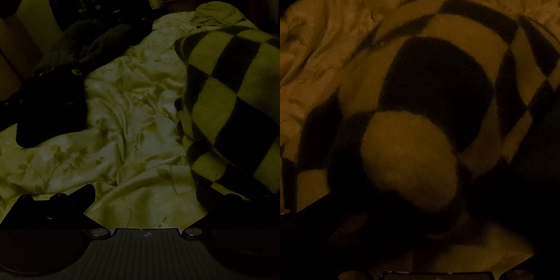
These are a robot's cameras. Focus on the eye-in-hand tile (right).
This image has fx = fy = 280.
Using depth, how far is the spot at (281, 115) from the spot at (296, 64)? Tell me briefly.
About 15.5 cm apart.
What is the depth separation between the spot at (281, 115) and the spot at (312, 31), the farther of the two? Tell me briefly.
13.9 cm.
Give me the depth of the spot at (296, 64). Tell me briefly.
Roughly 37.5 cm from the viewpoint.
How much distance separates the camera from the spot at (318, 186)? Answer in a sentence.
It's roughly 15.1 cm from the lens.
